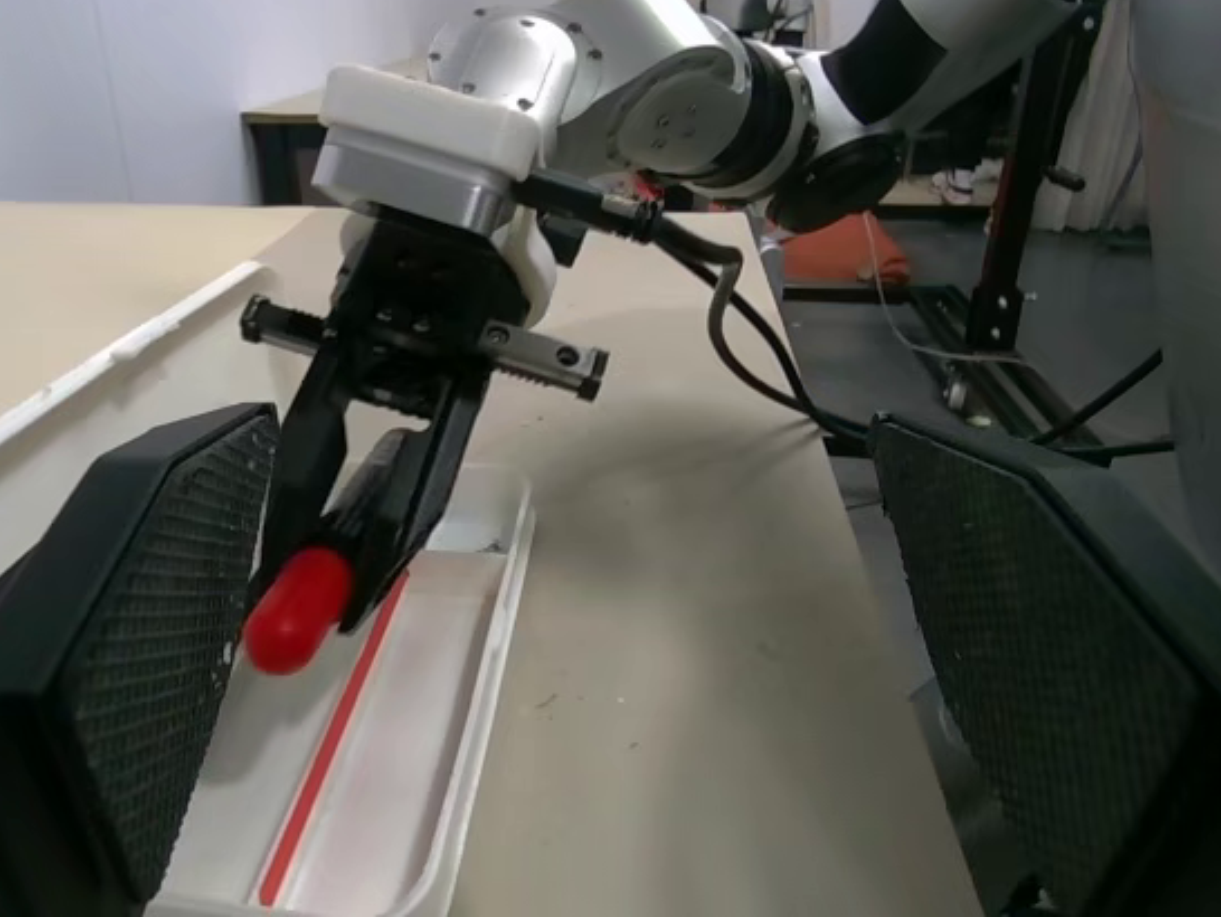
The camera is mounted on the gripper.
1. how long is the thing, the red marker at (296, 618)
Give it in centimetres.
3.3 cm
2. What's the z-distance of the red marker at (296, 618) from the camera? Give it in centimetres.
20.8 cm
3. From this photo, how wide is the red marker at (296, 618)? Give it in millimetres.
17 mm
